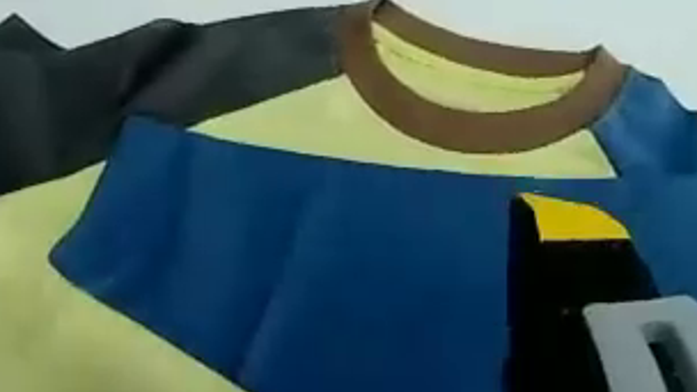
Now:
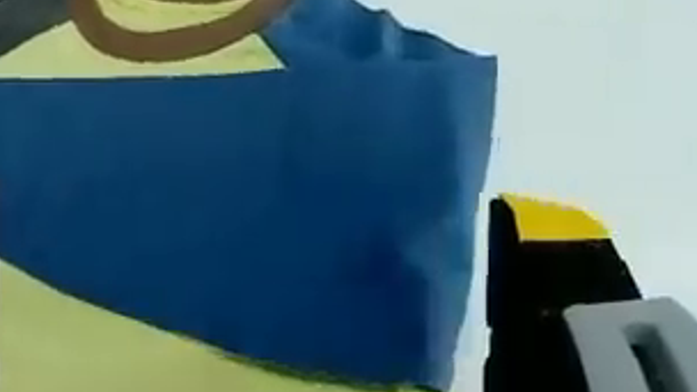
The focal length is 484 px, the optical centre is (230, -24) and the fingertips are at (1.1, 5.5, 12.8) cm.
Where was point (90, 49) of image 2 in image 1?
[378, 121]
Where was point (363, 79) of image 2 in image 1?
[688, 197]
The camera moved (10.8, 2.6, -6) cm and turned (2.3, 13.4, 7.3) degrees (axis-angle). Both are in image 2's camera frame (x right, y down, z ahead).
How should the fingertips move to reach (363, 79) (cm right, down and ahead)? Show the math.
Match in image 1: (688, 197)
Lens distortion: too large to triangulate
Estimated depth ~ 21.1 cm
Right of the camera ~ 6.0 cm
Down from the camera ~ 4.7 cm
Offset = (right, down, depth) - fingertips = (6.0, 4.7, 21.1) - (1.1, 5.5, 12.8) = (4.9, -0.8, 8.3) cm
Between the fingers? no
